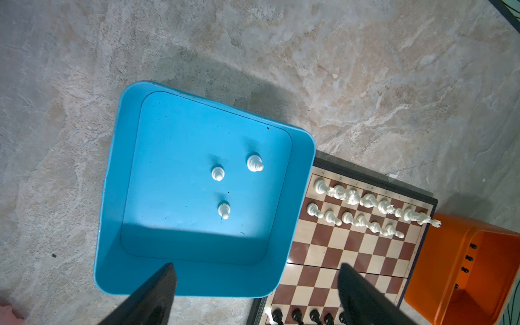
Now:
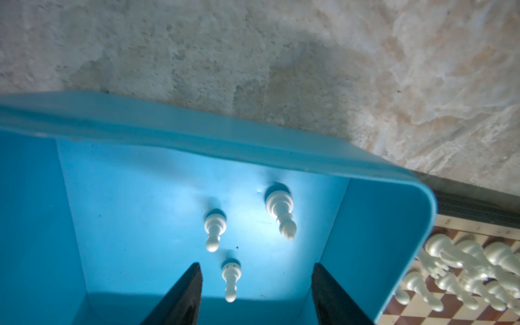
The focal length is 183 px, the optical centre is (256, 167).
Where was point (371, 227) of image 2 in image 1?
[298, 167]
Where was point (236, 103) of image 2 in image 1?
[234, 107]
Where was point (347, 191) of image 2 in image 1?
[289, 159]
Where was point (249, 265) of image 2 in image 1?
[235, 206]
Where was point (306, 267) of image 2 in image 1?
[270, 210]
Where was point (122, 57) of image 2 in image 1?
[183, 80]
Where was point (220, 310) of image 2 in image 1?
[213, 244]
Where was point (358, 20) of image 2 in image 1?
[288, 78]
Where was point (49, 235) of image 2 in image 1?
[126, 164]
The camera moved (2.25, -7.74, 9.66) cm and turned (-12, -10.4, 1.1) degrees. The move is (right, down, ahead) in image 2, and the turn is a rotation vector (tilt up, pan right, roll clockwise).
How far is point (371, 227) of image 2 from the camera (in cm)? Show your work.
In image 1: (298, 167)
Lens distortion: small
Without the rotation = (298, 167) rotated by (12, 10.4, -1.1) degrees = (336, 126)
Disparity in y = 126 - 227 = -101 px
Pixels from centre = 126 - 167 = -41 px
Depth = (focal length * move down - pixels from centre * move ahead) / disparity = (183 * (-7.74) - (-41) * 9.66) / (-101) = (-1416.42 - (-396.06)) / (-101) = -1020.36 / (-101) = 10.1 cm
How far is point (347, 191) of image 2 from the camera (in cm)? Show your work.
In image 1: (289, 159)
Lens distortion: small
Without the rotation = (289, 159) rotated by (12, 10.4, -1.1) degrees = (326, 117)
Disparity in y = 117 - 191 = -74 px
Pixels from centre = 117 - 167 = -50 px
Depth = (focal length * move down - pixels from centre * move ahead) / disparity = (183 * (-7.74) - (-50) * 9.66) / (-74) = (-1416.42 - (-483)) / (-74) = -933.42 / (-74) = 12.6 cm
